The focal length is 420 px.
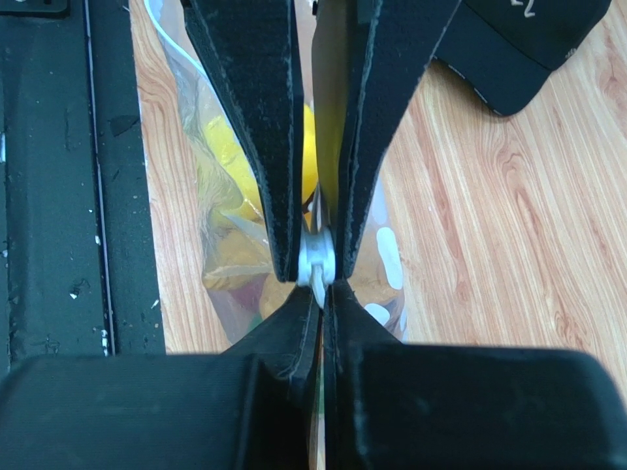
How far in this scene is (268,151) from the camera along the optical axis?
0.277ft

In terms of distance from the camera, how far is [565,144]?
1.531 ft

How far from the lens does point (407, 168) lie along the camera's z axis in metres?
0.412

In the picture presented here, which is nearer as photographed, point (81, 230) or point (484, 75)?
point (81, 230)

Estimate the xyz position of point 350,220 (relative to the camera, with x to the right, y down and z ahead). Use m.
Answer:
(0.009, -0.003, 0.100)

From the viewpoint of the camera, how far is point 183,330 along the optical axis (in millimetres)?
328

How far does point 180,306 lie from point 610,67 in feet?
1.905

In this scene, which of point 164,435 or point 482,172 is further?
point 482,172

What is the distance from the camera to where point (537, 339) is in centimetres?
39.3

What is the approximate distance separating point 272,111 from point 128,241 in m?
0.301

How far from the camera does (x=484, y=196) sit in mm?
424

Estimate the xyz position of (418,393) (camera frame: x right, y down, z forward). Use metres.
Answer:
(0.008, 0.012, 0.032)

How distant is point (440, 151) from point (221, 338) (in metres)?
0.278

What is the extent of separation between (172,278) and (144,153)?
0.111 metres

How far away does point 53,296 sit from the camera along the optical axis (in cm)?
31.3

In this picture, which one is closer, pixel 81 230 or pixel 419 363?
pixel 419 363

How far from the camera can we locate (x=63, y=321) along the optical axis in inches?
12.20

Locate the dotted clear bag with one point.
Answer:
[203,147]
